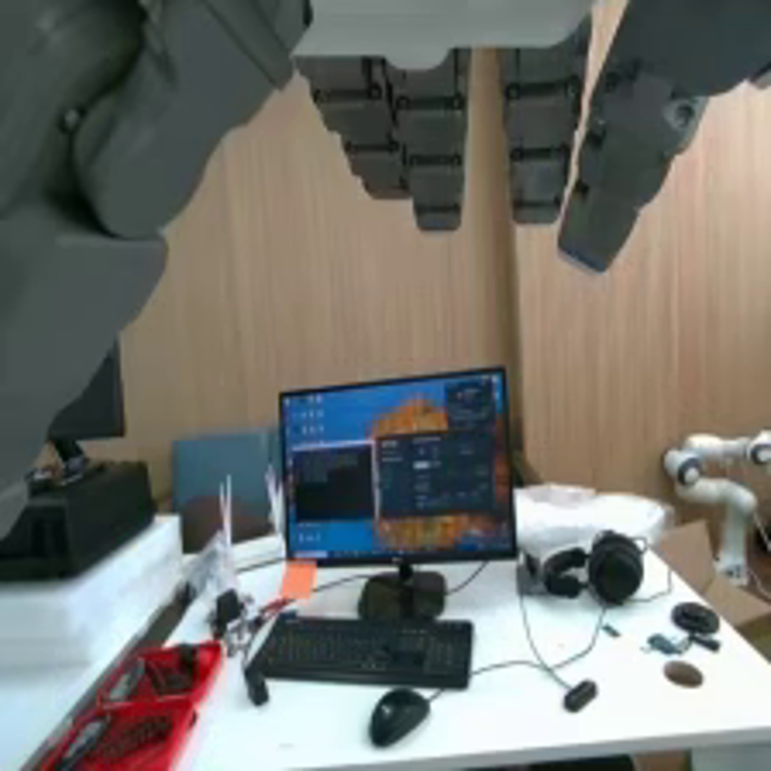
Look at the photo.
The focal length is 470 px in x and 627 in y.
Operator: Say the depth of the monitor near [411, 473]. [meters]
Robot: About 1.094 m
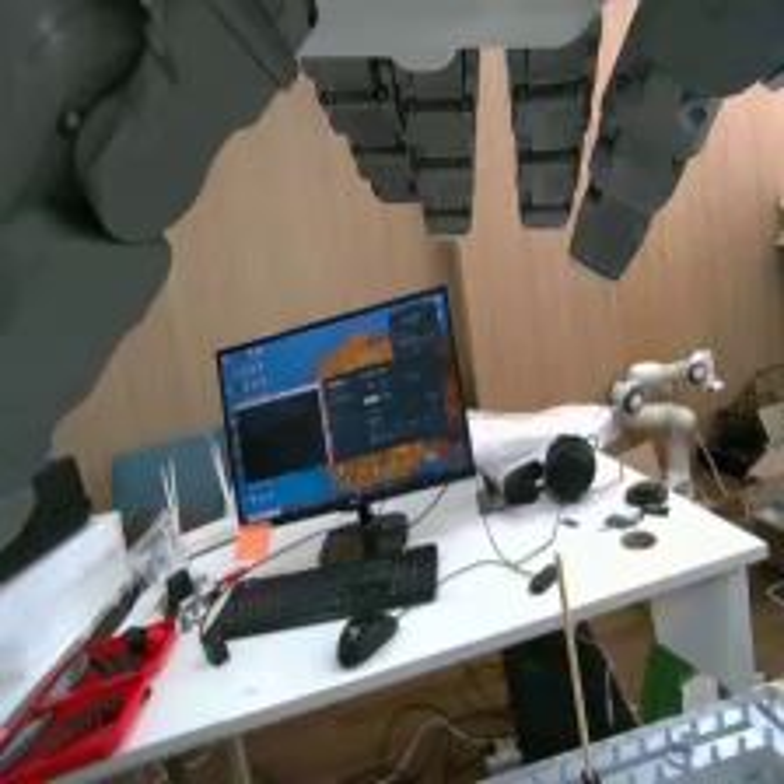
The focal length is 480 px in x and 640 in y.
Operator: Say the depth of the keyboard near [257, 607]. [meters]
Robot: About 0.938 m
